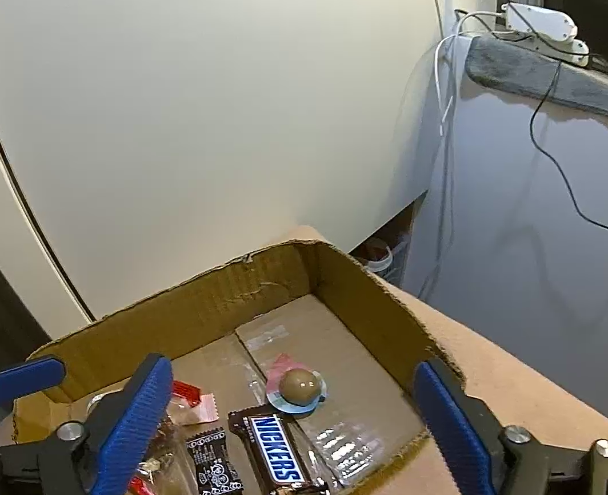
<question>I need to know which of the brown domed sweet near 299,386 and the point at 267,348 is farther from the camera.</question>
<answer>point at 267,348</answer>
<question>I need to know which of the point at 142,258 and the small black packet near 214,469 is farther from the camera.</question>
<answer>point at 142,258</answer>
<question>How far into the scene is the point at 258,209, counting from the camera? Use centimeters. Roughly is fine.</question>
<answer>36</answer>
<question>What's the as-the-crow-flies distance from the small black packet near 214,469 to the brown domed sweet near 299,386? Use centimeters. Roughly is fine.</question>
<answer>8</answer>
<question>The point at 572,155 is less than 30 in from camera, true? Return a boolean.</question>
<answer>True</answer>
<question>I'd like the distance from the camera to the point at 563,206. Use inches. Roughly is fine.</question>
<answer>19</answer>
